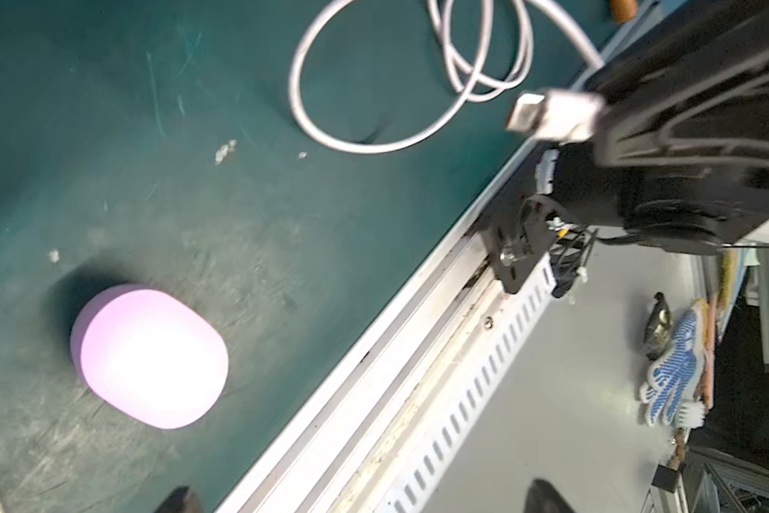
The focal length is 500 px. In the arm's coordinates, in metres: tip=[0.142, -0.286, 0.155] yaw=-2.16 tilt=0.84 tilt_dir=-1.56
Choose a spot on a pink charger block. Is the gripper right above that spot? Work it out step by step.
Pink charger block: at (151, 357)
Spot straight below the gripper: (142, 350)
Gap right in the image ≈ 0.003 m
Gap up in the image ≈ -0.003 m
Image right, in the arm's axes = (cos(yaw), sin(yaw)) = (cos(-2.16), sin(-2.16)) = (-0.556, -0.831)
Image up, in the arm's axes = (-sin(yaw), cos(yaw)) = (0.831, -0.556)
Move = gap right · image right + gap up · image up = 0.003 · (-0.556, -0.831) + (-0.003) · (0.831, -0.556) = (-0.004, -0.001) m
New position = tip + move = (0.142, -0.286) + (-0.004, -0.001) = (0.138, -0.287) m
Length of the move = √((-0.004)² + (-0.001)²) = 0.004 m
Lined up (within 0.02 m)? 0.004 < 0.02, so yes
